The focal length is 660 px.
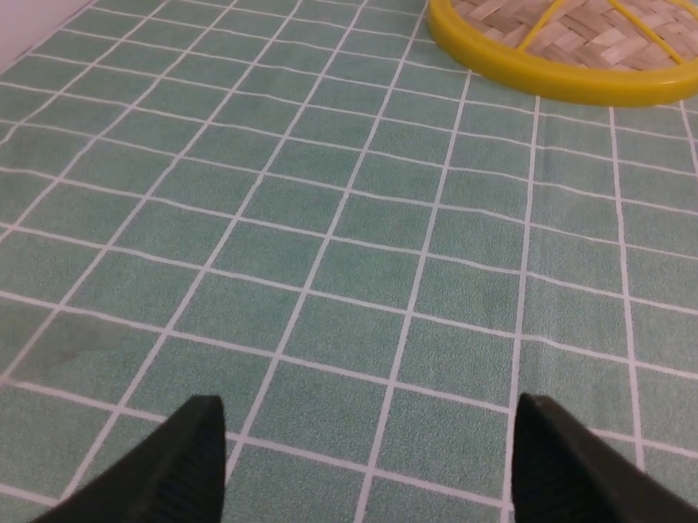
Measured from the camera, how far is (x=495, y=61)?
452 mm

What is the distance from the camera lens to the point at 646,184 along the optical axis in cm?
37.8

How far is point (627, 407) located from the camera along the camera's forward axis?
0.261 meters

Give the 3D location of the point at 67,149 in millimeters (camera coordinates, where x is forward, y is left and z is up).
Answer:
(359, 153, 61)

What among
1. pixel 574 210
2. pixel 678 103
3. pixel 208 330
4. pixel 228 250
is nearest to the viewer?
pixel 208 330

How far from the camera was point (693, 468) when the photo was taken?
0.797ft

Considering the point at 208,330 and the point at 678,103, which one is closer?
the point at 208,330

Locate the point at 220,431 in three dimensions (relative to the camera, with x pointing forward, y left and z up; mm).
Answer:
(114, 22, -30)

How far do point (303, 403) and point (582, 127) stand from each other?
0.277 m

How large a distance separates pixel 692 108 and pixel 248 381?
370 mm

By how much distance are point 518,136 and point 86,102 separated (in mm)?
264

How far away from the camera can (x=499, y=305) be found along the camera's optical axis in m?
0.297

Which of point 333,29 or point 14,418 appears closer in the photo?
point 14,418

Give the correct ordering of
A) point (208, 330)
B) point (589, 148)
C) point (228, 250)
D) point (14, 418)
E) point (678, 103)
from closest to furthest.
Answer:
point (14, 418)
point (208, 330)
point (228, 250)
point (589, 148)
point (678, 103)

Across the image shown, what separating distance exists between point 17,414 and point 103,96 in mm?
229

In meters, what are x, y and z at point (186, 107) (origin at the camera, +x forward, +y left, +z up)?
(0.403, 0.099, 0.094)

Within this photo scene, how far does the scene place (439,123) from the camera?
1.355 ft

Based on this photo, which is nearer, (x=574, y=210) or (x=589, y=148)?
(x=574, y=210)

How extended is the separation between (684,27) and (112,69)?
413 mm

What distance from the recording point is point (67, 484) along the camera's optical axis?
0.721ft

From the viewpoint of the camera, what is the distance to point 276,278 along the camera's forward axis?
0.299 meters

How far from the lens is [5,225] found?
311 millimetres

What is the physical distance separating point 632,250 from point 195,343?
0.721ft
